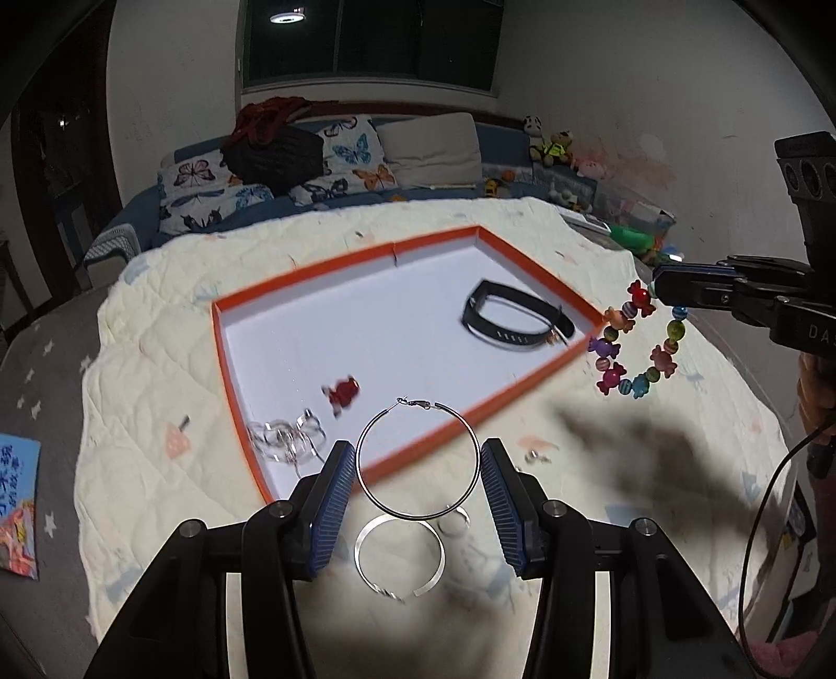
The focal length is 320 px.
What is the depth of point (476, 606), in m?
0.13
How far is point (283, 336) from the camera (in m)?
0.25
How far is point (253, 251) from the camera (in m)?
0.33
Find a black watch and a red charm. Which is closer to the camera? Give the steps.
Black watch: at (561, 328), depth ≈ 27.1 cm
Red charm: at (340, 397), depth ≈ 21.1 cm
Comparison: 21.1 < 27.1
Closer to the camera: red charm
